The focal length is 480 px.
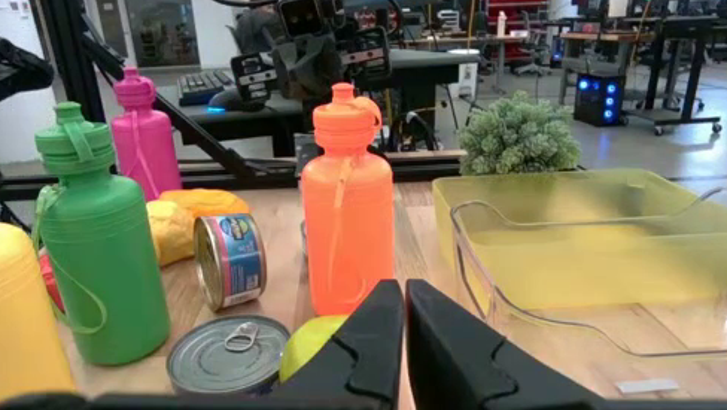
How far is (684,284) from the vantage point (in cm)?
42.3

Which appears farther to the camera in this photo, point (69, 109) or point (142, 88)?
point (142, 88)

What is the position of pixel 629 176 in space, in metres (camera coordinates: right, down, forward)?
(0.297, -0.031, 0.545)

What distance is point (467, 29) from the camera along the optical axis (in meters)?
4.951

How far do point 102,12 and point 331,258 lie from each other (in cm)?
542.0

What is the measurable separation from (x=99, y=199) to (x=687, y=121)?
16.023 feet

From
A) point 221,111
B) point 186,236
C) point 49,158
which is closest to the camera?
point 49,158

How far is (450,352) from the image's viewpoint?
71mm

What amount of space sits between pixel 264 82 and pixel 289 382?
0.553m

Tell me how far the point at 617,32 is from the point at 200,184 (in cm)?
479.9

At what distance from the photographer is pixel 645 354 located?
0.366 metres

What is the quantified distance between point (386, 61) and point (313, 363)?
0.520 meters

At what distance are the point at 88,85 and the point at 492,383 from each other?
0.775 m

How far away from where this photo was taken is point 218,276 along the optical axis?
0.410 m

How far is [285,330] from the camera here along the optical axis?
357mm

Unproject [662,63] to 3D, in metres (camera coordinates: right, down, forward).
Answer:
(2.719, -1.288, 4.464)

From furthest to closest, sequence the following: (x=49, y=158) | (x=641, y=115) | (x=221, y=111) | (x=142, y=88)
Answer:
(x=641, y=115) → (x=221, y=111) → (x=142, y=88) → (x=49, y=158)

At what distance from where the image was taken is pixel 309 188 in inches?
13.76

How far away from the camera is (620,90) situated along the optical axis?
440.9 centimetres

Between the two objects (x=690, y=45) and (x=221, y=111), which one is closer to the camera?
(x=221, y=111)

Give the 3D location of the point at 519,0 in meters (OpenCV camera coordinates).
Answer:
(1.639, -2.153, 5.180)

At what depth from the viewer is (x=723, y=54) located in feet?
18.694

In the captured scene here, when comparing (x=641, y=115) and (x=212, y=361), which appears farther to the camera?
(x=641, y=115)
